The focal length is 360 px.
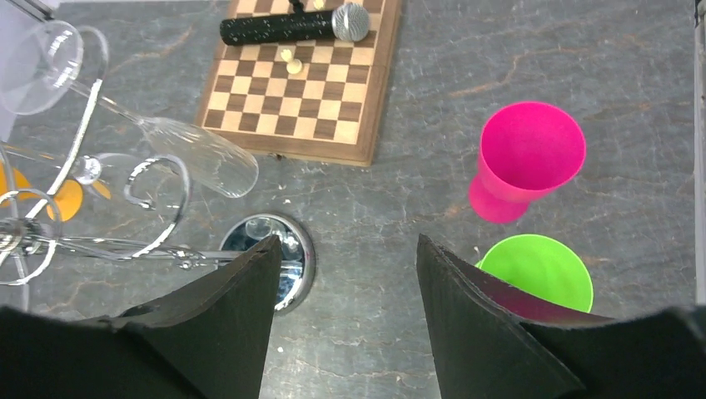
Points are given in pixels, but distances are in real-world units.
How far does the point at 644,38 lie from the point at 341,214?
1.514ft

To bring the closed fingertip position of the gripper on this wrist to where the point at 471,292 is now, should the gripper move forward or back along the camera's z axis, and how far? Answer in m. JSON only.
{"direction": "back", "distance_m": 0.063}

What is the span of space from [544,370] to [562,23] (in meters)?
0.581

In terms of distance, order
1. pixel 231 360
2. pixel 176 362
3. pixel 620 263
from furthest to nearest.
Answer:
pixel 620 263 > pixel 231 360 > pixel 176 362

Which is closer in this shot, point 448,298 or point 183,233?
point 448,298

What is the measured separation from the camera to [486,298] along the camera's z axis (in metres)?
0.081

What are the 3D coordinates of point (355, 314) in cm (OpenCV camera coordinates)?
(0.5, 14.8, 46.7)

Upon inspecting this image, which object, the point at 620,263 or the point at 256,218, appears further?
the point at 256,218

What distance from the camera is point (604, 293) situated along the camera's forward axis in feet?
1.346

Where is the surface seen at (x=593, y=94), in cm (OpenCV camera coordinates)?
(31.5, -13.9, 46.4)

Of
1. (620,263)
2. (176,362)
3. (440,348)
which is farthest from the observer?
(620,263)

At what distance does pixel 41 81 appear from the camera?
0.206 meters

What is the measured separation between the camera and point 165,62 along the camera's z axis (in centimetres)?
64.2

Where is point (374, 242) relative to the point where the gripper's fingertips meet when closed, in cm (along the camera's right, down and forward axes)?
(3.2, 3.9, 33.4)

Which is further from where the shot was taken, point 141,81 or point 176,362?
point 141,81

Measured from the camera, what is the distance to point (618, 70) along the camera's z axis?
46.4 cm

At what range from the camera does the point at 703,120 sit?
16.91 inches

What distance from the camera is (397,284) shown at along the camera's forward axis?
0.464 meters

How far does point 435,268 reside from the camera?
11.5 cm

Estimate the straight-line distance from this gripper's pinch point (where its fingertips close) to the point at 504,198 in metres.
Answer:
0.239

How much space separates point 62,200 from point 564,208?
0.779 metres

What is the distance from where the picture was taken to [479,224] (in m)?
0.459

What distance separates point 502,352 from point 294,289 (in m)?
0.430

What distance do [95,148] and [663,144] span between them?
0.857m

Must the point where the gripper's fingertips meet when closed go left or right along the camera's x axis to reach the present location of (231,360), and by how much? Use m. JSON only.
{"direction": "left", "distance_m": 0.029}

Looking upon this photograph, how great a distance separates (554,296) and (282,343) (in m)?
0.337

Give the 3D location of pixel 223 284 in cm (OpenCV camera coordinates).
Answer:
(-3.3, 2.1, 9.1)
